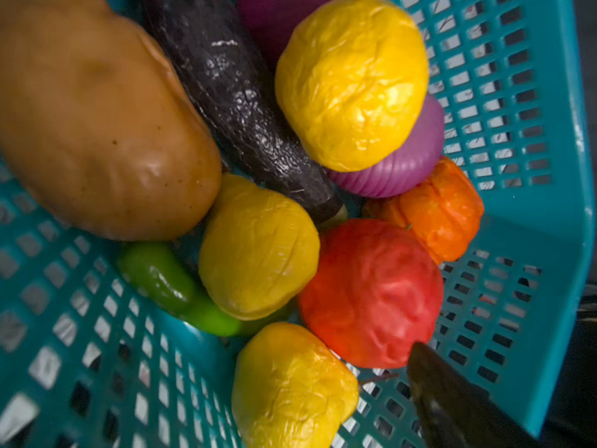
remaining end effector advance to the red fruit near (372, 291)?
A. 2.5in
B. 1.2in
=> B
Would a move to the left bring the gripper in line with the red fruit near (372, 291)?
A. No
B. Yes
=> A
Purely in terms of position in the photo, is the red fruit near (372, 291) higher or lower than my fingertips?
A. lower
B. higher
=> B
